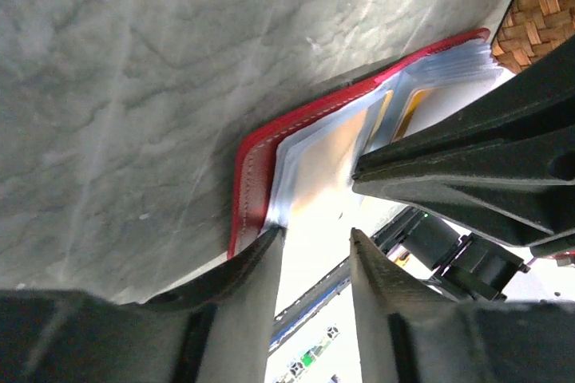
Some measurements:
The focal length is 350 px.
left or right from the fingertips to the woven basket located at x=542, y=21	right
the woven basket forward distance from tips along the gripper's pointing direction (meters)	0.107
